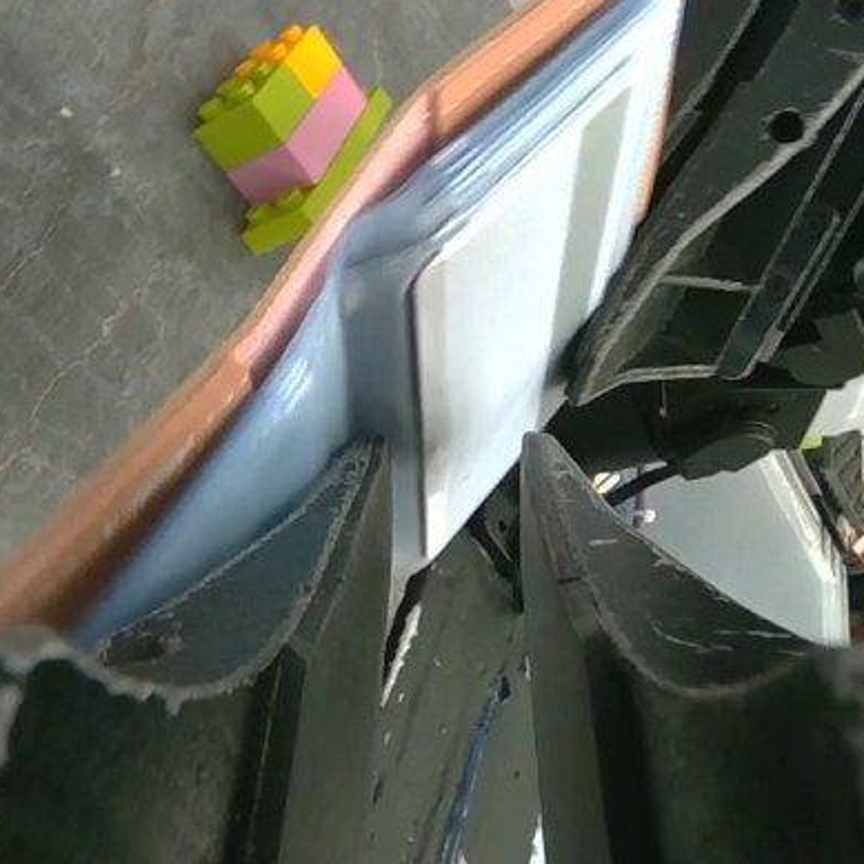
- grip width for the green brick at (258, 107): 27 mm.
